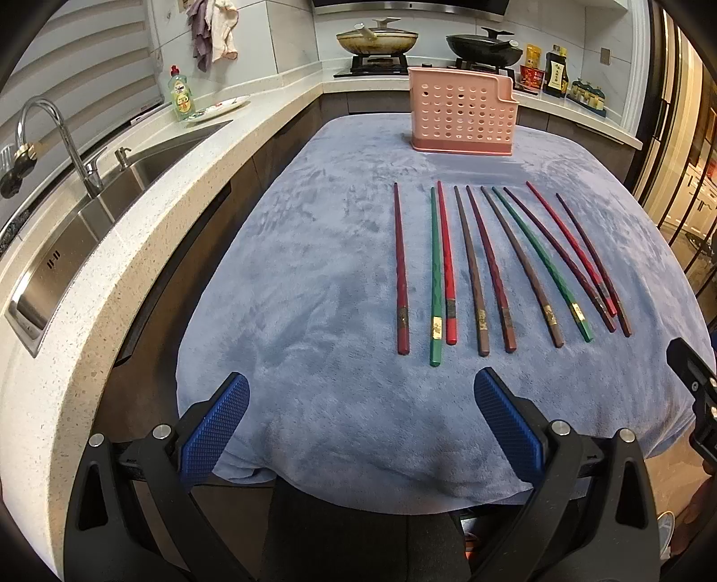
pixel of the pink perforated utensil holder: [463, 111]
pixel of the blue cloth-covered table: [313, 291]
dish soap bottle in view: YES
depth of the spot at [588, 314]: 19.4 cm
